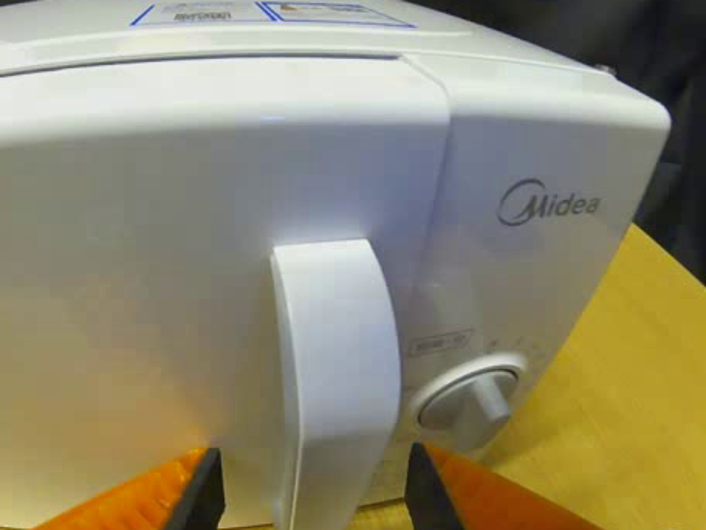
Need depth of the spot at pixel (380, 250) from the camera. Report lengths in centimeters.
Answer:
10.5 cm
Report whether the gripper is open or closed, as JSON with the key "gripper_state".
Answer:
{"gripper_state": "open"}
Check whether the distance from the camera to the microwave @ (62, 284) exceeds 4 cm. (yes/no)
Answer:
yes
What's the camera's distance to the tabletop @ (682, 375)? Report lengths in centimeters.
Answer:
33.2 cm
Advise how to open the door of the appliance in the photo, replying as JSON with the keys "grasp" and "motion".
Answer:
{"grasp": "hold the raised handle firmly from both sides", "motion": "pull it steadily outward and let the door swing on its hinge"}
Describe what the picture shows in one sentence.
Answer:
A white Midea microwave with a raised door handle and a round knob sits on a yellowish wooden table, with orange and black gripper fingers in front of it.
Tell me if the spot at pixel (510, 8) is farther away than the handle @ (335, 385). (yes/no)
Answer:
yes
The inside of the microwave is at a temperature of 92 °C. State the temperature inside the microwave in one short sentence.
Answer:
The inside of the microwave is at 92 °C.
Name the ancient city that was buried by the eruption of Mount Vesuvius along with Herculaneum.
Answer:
Pompeii
